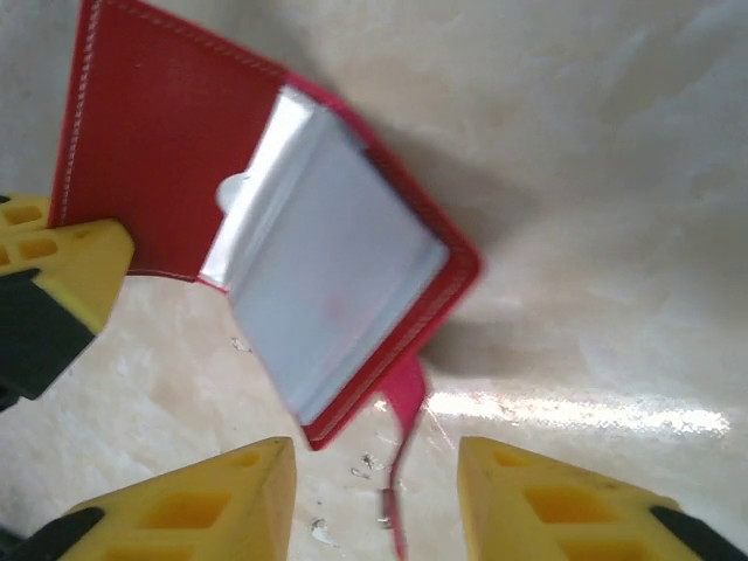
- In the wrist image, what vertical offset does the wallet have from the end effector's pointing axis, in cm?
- up by 1.2 cm
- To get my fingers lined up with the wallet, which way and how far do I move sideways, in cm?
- left by 1.2 cm
